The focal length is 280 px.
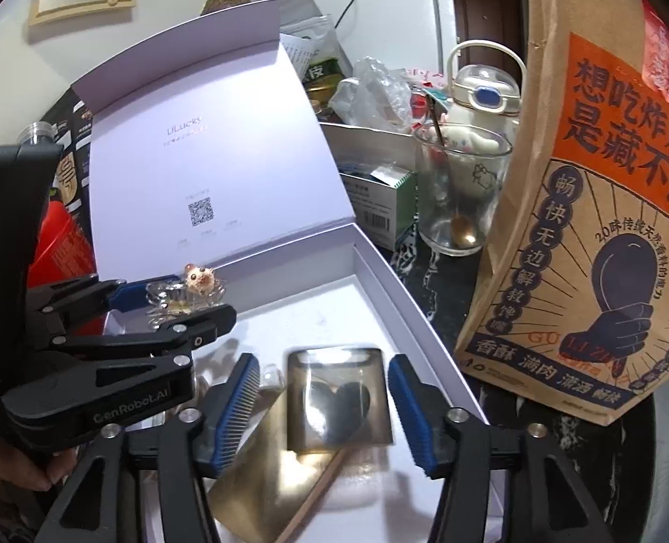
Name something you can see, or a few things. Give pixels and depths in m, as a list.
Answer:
- smoky square plate [337, 395]: 0.111 m
- gold card [274, 490]: 0.104 m

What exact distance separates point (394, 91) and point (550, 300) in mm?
275

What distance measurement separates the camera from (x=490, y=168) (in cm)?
20.7

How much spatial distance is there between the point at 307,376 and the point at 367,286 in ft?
0.38

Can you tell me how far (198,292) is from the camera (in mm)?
160

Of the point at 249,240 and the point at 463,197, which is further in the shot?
the point at 463,197

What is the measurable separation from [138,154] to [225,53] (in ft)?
0.46

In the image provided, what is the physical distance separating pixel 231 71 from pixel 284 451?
1.015 feet

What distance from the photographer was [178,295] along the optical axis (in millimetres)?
159

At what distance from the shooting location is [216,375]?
0.637 ft

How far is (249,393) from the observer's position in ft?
0.32

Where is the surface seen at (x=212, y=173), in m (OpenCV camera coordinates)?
(-0.096, -0.079, 0.201)

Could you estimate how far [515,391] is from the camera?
5.97 inches

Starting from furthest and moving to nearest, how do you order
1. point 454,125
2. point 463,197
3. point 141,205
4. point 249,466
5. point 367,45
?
point 367,45
point 454,125
point 463,197
point 141,205
point 249,466

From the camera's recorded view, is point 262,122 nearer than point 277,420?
No

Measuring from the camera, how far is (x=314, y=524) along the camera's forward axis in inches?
4.55

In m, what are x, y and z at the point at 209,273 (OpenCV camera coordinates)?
(-0.078, 0.001, 0.165)

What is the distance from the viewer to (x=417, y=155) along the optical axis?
22.4 cm
